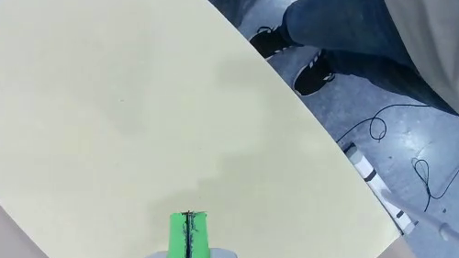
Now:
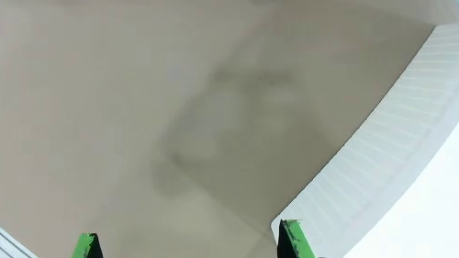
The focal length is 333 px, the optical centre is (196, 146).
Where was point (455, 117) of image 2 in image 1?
out of view
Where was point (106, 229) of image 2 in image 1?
out of view
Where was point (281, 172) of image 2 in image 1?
out of view
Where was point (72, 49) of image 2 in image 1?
out of view
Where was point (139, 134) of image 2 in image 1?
out of view
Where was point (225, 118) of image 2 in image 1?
out of view
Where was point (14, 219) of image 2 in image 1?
out of view
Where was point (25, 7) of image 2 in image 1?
out of view
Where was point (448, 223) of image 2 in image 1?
out of view
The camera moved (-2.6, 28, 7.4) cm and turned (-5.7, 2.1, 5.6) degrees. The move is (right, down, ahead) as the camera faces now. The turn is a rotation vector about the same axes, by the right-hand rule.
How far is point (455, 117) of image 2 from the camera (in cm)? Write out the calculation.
Same point in image 1: out of view, so can't triangulate
Estimated depth ~ 19.9 cm
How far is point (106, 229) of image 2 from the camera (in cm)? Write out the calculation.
Same point in image 1: out of view, so can't triangulate
Estimated depth ~ 36.4 cm
